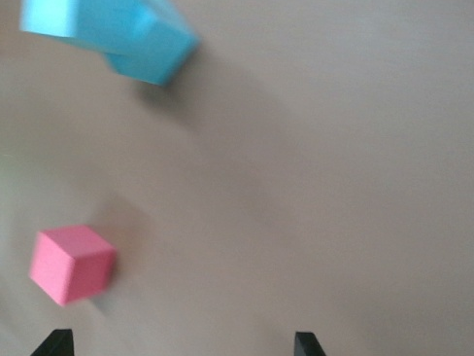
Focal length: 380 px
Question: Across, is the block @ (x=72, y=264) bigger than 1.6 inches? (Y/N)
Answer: Y

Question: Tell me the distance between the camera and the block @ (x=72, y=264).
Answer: Its depth is about 14.9 inches.

